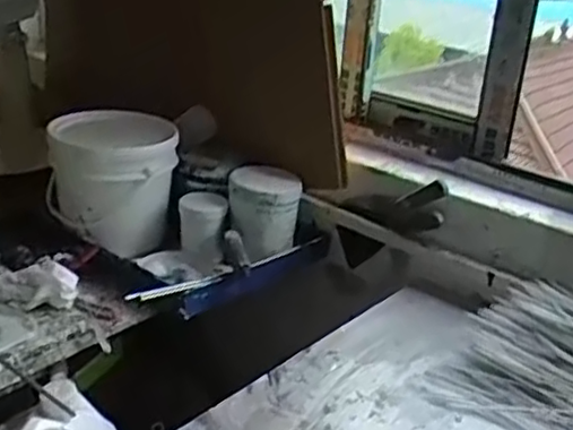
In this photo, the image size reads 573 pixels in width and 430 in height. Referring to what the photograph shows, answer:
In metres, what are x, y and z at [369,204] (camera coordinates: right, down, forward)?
(0.125, -0.016, 1.116)

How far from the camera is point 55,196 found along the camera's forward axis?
1.13 metres

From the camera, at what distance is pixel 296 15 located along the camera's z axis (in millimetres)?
1081

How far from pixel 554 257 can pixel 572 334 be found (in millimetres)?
111

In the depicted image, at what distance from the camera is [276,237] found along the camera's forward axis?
1128mm

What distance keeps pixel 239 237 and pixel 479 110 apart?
0.39 m

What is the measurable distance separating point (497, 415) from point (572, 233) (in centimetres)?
26.6

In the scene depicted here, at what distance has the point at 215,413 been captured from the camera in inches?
31.97

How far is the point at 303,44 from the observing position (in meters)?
1.08

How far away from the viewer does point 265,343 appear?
4.398 feet

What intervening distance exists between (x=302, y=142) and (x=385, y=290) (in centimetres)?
26.7

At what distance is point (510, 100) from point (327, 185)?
0.30m

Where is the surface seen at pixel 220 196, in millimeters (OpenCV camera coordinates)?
(-97, -28, 1108)

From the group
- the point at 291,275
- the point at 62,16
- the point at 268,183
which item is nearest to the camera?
the point at 268,183

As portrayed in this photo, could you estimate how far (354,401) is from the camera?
2.780 ft

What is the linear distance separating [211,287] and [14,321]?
0.25 metres

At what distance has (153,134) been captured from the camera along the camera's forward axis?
3.720 feet

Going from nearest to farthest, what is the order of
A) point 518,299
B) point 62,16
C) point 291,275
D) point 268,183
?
point 518,299, point 268,183, point 291,275, point 62,16

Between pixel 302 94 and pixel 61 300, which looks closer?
pixel 61 300

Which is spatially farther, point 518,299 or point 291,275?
point 291,275

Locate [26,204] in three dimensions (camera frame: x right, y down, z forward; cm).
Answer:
(-39.9, -1.7, 115.7)

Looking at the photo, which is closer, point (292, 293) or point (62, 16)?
point (292, 293)

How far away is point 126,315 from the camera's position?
1.00 meters
